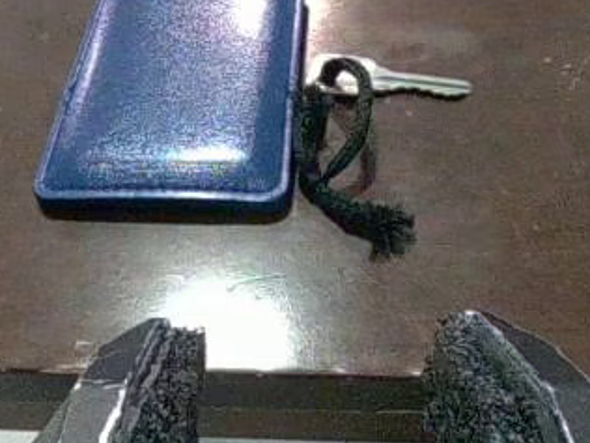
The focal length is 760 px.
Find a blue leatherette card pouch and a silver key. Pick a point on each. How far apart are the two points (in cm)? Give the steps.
Blue leatherette card pouch: pixel (174, 116), depth ~ 21.5 cm
Silver key: pixel (385, 83), depth ~ 22.8 cm
Gap across the image ~ 6.4 cm
Depth gap = 22.8 - 21.5 = 1.3 cm
Distance = sqrt(gap across the image**2 + depth gap**2) = sqrt(6.4**2 + 1.3**2) = 6.5 cm
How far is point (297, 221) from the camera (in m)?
0.200
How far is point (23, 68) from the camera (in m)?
0.248
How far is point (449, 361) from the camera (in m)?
0.100
